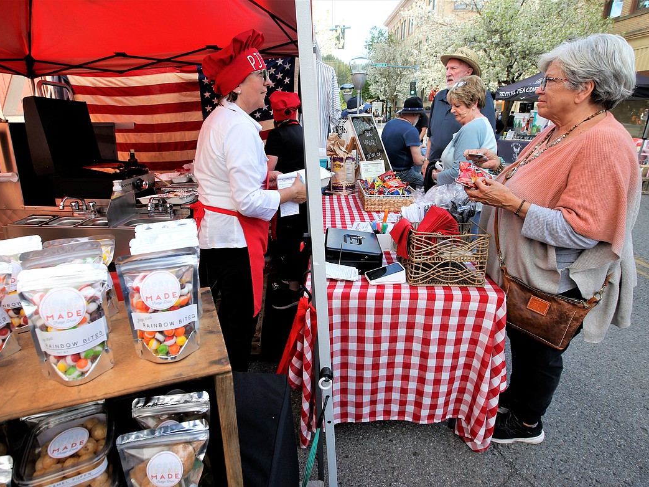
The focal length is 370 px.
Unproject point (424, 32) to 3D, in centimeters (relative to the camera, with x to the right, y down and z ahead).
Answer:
(588, -1240, 2192)

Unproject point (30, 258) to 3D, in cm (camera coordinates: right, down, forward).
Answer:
(-72, 4, 89)

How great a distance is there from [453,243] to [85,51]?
411cm

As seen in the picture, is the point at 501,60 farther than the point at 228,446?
Yes

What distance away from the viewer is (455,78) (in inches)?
137

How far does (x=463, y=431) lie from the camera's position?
209 centimetres

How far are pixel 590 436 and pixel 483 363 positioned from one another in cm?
96

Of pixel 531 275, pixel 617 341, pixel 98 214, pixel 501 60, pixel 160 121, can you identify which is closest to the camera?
pixel 531 275

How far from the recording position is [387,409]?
6.83ft

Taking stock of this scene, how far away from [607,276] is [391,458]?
1.42m

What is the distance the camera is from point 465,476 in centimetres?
191

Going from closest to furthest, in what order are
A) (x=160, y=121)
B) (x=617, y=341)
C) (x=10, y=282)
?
(x=10, y=282) → (x=617, y=341) → (x=160, y=121)

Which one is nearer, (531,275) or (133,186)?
(531,275)

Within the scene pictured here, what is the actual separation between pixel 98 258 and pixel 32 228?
198 centimetres

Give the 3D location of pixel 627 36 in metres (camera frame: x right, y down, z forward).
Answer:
(12.83, -8.77, 15.95)

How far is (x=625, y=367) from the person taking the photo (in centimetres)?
285

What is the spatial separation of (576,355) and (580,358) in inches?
1.5

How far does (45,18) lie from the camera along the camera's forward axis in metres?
3.22

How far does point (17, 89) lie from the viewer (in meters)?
4.48

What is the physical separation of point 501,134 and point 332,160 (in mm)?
14049

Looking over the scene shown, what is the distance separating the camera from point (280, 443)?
1.24 m

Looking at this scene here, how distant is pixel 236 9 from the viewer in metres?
3.01

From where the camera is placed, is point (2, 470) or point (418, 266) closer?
point (2, 470)
